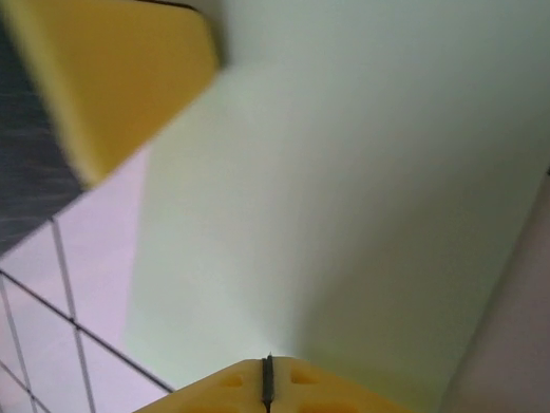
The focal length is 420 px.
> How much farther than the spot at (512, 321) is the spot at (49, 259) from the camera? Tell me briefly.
124 mm behind.
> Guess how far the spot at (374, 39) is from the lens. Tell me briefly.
About 76 mm from the camera.
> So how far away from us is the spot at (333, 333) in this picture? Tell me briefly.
99 mm.
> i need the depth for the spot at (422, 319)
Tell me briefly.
Maybe 84 mm.
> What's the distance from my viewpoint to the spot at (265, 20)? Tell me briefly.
Its depth is about 89 mm.
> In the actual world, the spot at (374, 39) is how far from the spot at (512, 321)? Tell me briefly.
Roughly 55 mm.
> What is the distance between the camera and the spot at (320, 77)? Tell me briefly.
About 85 mm from the camera.
